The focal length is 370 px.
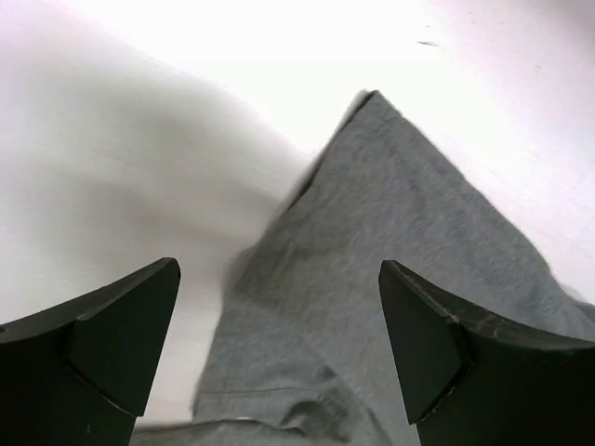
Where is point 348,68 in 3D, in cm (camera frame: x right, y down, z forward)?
(3.1, -8.4, 19.7)

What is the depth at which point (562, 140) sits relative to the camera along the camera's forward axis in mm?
241

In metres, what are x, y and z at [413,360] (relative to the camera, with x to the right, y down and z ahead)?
(0.037, 0.041, 0.110)

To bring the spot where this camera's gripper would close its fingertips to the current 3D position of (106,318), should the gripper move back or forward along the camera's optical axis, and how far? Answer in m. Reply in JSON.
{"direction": "back", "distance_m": 0.055}

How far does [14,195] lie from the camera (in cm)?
18.4

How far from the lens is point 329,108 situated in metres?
0.203

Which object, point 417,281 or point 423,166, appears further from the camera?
point 423,166

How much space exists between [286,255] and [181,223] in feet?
0.219

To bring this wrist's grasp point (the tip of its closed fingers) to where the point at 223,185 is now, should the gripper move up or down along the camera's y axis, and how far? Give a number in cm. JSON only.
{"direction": "up", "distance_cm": 3.9}

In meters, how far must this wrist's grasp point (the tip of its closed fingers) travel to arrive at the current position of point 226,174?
0.077

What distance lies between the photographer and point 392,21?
0.624ft

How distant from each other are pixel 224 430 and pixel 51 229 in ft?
0.616

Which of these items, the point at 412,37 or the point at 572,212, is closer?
the point at 412,37

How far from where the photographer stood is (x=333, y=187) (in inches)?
8.68

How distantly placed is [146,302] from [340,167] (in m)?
0.136

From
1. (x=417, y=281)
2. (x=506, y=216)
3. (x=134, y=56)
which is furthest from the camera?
(x=506, y=216)

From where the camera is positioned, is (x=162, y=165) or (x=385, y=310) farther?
(x=162, y=165)

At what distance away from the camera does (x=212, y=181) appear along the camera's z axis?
0.671ft

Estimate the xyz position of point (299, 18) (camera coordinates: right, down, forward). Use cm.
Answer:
(0.5, -10.2, 18.0)

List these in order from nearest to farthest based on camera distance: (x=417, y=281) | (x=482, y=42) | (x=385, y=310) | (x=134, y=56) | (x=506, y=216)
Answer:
1. (x=417, y=281)
2. (x=385, y=310)
3. (x=134, y=56)
4. (x=482, y=42)
5. (x=506, y=216)

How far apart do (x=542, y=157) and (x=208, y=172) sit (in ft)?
0.716

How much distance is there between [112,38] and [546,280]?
33.2cm

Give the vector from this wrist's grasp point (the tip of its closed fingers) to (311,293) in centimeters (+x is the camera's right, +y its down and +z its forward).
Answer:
(2.0, 2.9, 9.6)

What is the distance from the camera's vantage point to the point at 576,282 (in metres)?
0.294

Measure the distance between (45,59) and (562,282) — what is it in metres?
0.374

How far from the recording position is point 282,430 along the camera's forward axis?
28.1 centimetres

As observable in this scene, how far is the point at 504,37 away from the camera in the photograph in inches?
8.12
